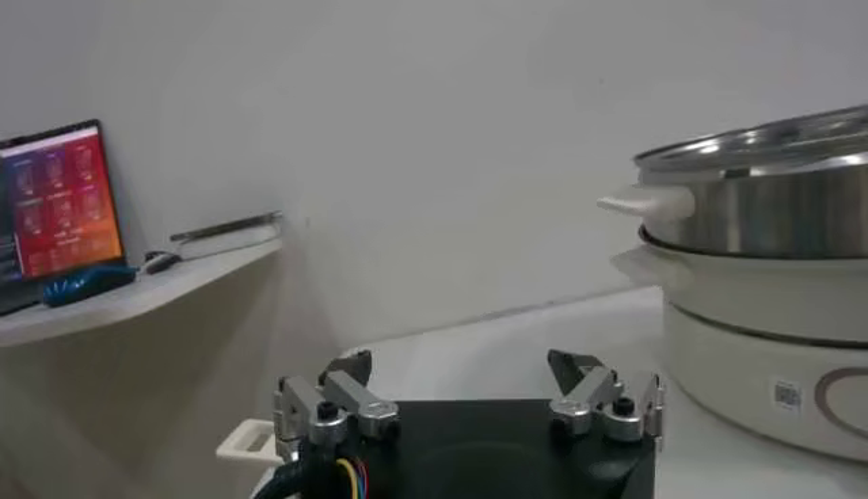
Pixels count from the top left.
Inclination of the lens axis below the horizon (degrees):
10°
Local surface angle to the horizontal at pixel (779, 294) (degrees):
84°
